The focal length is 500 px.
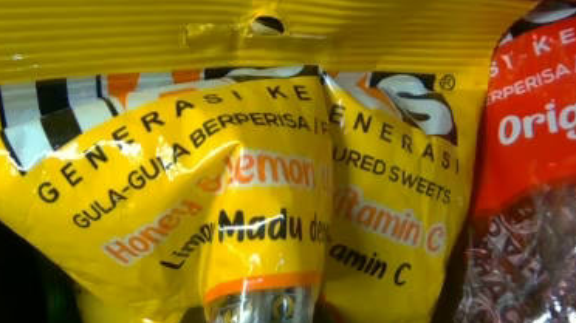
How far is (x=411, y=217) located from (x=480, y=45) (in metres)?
0.039

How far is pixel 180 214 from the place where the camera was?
3.11 inches

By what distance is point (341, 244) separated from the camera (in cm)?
9.0

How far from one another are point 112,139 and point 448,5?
0.213ft

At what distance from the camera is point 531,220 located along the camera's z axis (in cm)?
9.8

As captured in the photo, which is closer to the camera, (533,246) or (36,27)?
(36,27)

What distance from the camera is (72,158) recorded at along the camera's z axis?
7.8cm

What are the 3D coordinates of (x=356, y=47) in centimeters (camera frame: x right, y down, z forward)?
(1.2, -2.1, 9.3)

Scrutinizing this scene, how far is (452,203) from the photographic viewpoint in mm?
99

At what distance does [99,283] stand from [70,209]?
15mm

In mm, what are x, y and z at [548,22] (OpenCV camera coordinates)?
(52, -28, 104)

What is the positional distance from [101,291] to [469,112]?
0.079m

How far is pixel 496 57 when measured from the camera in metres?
0.107

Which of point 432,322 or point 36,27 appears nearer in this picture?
point 36,27

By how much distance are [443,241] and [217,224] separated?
0.046 meters

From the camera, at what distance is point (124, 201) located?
0.078 metres

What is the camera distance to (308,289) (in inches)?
2.97

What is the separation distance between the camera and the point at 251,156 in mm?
77

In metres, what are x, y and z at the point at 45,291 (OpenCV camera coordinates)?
(-0.056, 0.030, 0.111)

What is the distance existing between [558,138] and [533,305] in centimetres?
3.1

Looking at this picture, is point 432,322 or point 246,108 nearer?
point 246,108
